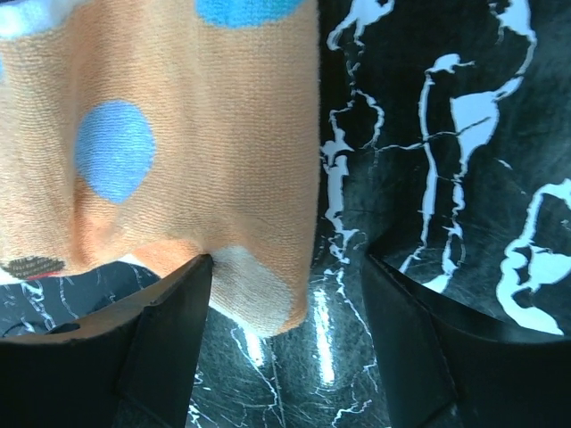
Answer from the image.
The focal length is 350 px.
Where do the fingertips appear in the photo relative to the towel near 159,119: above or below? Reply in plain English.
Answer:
The fingertips appear below the towel near 159,119 in the photo.
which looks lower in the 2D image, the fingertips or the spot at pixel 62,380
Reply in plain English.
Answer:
In the 2D image, the spot at pixel 62,380 appears lower than the fingertips.
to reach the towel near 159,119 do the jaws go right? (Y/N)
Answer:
N
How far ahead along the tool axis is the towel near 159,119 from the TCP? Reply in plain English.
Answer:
The gripper's remaining advance to be level with the towel near 159,119 is 3.1 centimetres.
